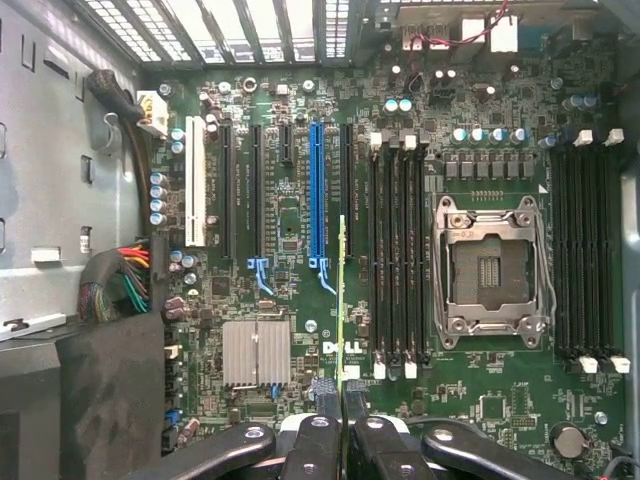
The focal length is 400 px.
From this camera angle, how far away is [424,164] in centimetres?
26.7

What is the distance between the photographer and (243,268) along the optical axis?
270mm

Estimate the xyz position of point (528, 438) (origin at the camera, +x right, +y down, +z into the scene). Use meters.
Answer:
(0.142, 0.132, 0.265)

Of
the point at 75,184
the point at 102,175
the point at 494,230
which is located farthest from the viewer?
the point at 494,230

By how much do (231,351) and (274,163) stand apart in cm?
13.1

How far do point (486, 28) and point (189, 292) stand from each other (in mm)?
257

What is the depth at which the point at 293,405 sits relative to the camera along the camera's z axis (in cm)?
26.8

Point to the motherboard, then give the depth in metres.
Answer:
(501, 401), 0.266 metres

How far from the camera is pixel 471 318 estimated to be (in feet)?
0.861

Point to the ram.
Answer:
[341, 270]

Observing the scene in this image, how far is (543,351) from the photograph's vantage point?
0.266m

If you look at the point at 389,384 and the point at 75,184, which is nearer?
the point at 75,184

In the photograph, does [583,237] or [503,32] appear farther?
[583,237]

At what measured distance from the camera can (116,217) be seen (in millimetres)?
241

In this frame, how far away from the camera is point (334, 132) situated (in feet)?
0.890

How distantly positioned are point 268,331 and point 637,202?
0.854 feet

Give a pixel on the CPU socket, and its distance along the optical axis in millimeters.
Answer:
(490, 271), 265 millimeters

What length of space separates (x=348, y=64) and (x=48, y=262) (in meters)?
0.216

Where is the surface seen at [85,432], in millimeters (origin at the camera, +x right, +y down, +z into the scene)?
(-100, 81, 167)

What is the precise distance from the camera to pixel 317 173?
267 mm
